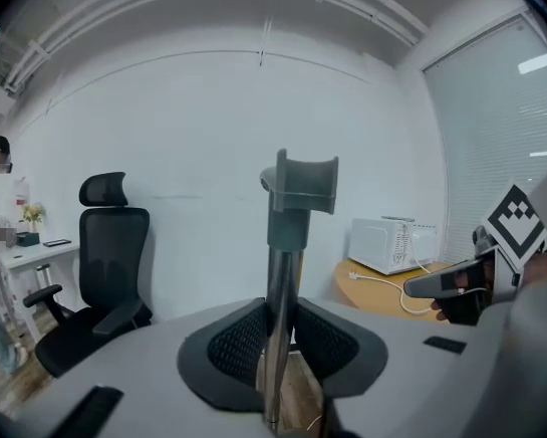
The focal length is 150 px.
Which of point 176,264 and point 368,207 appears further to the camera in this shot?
point 368,207

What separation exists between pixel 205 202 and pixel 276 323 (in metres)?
0.779

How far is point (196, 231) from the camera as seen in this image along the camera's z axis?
763 millimetres

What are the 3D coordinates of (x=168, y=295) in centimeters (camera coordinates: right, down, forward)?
(-63.7, 45.0, 74.8)

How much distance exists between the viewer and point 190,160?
73.8cm

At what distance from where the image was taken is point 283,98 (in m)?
0.790

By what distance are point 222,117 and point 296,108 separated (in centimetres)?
43.6

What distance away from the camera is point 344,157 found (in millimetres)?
864

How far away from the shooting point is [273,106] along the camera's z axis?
2.576ft

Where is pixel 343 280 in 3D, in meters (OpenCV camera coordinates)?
(0.284, 0.250, 0.549)

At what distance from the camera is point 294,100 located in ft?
2.624

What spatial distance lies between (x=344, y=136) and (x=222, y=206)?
86.5 cm

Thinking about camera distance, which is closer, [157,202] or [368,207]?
[157,202]

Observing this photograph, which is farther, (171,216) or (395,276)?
(171,216)

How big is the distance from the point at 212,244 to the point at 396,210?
1.287 meters

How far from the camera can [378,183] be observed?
90.9 centimetres

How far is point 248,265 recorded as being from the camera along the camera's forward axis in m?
0.812

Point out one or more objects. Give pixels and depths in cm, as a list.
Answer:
- pole (288, 230): 8.0 cm
